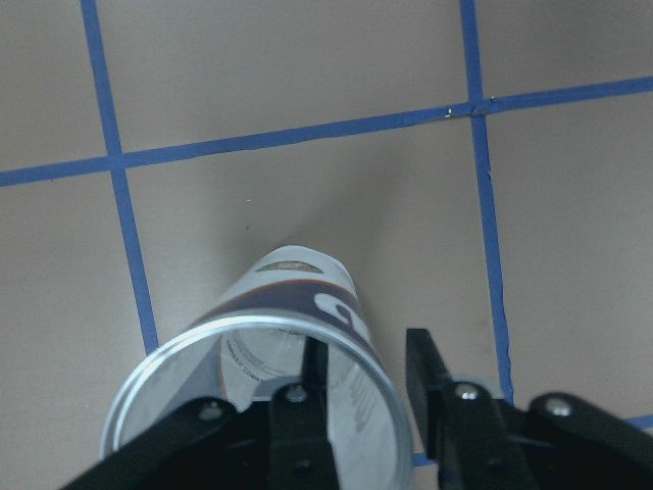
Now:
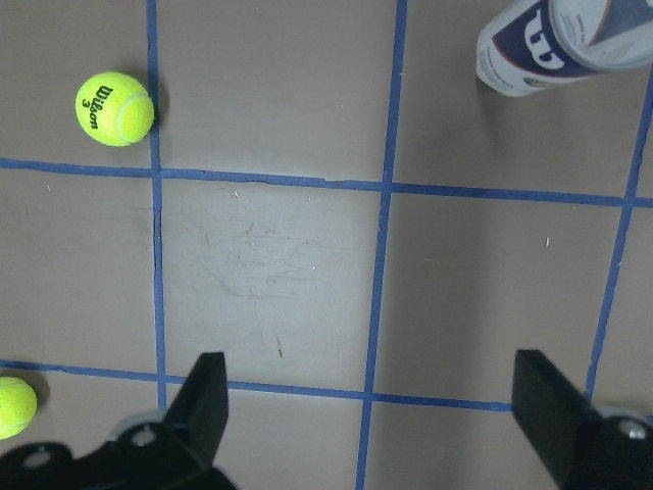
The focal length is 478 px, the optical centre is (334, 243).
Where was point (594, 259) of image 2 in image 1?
out of view
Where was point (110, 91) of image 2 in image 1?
out of view
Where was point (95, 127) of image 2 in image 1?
out of view
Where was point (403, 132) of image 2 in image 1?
hidden
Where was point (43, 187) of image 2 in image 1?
out of view
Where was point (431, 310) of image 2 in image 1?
out of view
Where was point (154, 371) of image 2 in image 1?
out of view
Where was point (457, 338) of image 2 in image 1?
out of view
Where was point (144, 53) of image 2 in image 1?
out of view
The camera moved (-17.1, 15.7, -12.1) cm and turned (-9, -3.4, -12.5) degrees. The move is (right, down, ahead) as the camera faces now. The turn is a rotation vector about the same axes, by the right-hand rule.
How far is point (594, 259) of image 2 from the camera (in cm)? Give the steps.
Same point in image 1: out of view, so can't triangulate
Depth by eye: about 48.6 cm
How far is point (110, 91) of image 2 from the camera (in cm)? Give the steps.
Same point in image 1: out of view, so can't triangulate
Depth by eye: about 42.1 cm
